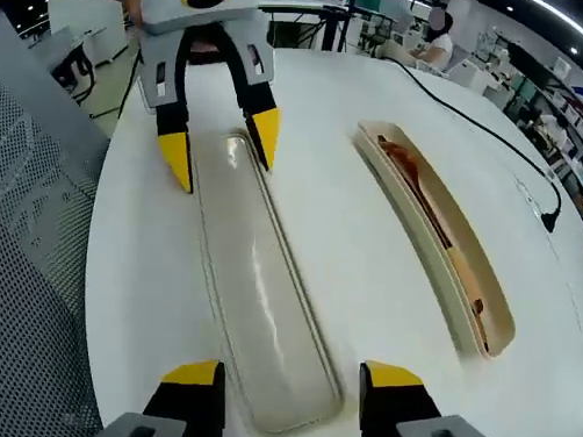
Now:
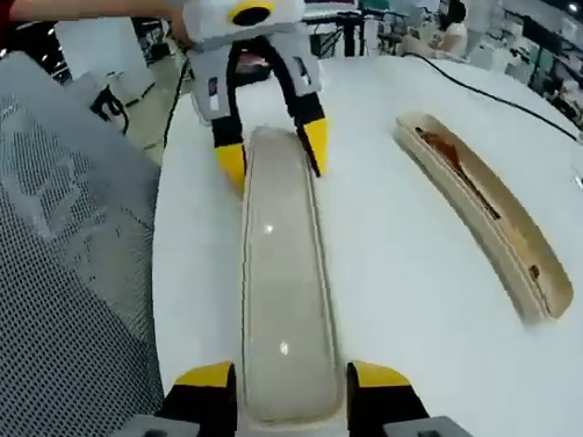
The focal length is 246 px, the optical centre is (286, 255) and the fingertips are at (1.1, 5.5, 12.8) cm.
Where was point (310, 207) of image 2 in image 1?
[266, 202]
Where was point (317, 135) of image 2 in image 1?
[267, 127]
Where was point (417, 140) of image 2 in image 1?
[376, 148]
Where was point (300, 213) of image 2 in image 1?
[255, 206]
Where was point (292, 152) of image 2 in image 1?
[241, 144]
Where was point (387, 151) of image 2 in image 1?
[344, 155]
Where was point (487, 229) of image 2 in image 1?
[435, 255]
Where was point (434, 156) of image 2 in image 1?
[392, 168]
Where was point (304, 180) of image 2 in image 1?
[255, 173]
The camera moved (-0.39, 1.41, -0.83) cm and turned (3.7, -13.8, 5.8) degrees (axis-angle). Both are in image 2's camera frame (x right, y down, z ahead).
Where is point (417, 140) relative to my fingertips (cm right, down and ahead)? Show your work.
Same point in image 1: (376, 148)
Lens distortion: too large to triangulate
Depth ≈ 18.5 cm
Right of the camera ≈ 12.0 cm
Down from the camera ≈ -10.7 cm
From the fingertips = (right, down, depth) - fingertips = (12.0, -10.7, 18.5) - (1.1, 5.5, 12.8) = (10.9, -16.2, 5.7) cm
Between the fingers? no
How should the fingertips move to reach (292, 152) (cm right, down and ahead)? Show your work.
Same point in image 1: (241, 144)
Lens distortion: small
With the camera's turn undone = (241, 144) rotated by (-3.7, 13.8, -5.8) degrees = (291, 166)
Shift in y = 166 - 152 = 14 px
Pixels from centre = 166 - 255 = -89 px
Depth = (focal length * move down - pixels from centre * move ahead) / shift = (246 * 1.41 - (-89) * (-0.83)) / 14 = (346.86 - 73.87) / 14 = 272.99 / 14 = 19.5 cm
Right of the camera ≈ 0.5 cm
Down from the camera ≈ -8.7 cm
From the fingertips = (right, down, depth) - fingertips = (0.5, -8.7, 19.5) - (1.1, 5.5, 12.8) = (-0.6, -14.2, 6.7) cm
Between the fingers? no
